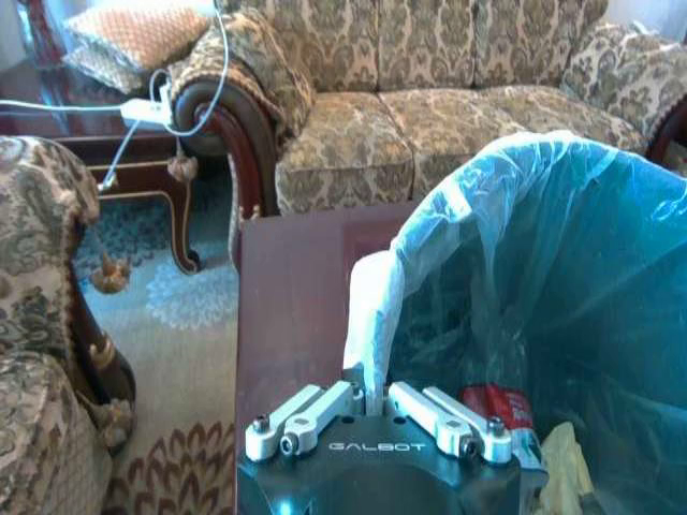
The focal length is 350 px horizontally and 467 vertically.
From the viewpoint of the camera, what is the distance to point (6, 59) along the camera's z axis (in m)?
1.661

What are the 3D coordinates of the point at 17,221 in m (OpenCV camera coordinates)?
(-0.632, -0.059, 0.657)

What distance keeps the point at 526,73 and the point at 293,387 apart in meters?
1.842

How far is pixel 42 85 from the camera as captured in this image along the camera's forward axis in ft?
4.683

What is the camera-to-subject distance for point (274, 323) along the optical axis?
26.80 inches

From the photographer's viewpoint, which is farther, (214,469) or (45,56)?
(45,56)

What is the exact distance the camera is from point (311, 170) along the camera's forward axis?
4.062 feet

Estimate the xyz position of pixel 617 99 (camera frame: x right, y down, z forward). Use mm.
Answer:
(1248, -571, 1613)

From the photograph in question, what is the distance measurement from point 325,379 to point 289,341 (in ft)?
0.329

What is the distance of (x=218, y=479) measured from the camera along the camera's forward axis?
97.9 centimetres

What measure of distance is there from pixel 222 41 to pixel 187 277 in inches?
28.00

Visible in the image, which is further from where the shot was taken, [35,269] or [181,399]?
[181,399]

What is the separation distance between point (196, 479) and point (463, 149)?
3.985 ft

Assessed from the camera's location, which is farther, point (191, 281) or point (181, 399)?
point (191, 281)

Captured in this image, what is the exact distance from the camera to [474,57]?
5.808ft

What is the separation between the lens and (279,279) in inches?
30.06

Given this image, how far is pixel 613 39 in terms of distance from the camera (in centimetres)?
172.7

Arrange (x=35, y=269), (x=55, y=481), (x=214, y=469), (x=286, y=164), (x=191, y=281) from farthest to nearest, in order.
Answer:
(x=191, y=281)
(x=286, y=164)
(x=214, y=469)
(x=35, y=269)
(x=55, y=481)

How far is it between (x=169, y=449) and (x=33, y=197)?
632mm

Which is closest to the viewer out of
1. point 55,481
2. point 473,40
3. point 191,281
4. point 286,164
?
point 55,481

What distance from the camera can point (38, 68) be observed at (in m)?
1.531

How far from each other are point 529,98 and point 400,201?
87.9 cm

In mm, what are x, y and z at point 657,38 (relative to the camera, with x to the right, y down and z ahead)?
(1424, -781, 1611)
